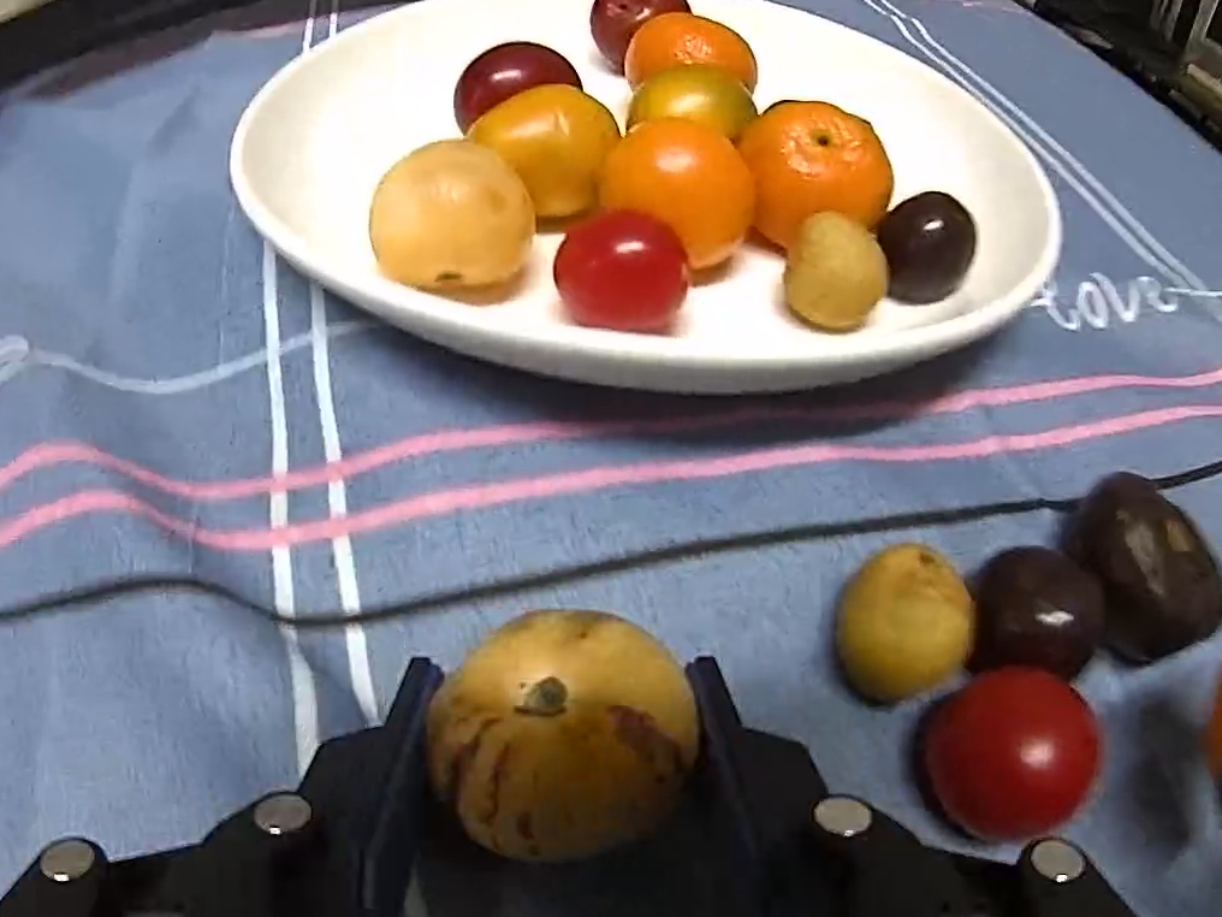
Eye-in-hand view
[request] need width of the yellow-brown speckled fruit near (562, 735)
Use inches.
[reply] approximately 1.5 inches
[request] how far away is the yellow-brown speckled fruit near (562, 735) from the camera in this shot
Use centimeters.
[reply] approximately 9.4 centimeters
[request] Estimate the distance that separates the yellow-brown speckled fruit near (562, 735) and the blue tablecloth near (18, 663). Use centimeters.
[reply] approximately 11.8 centimeters
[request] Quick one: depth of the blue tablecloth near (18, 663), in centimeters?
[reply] approximately 12.2 centimeters
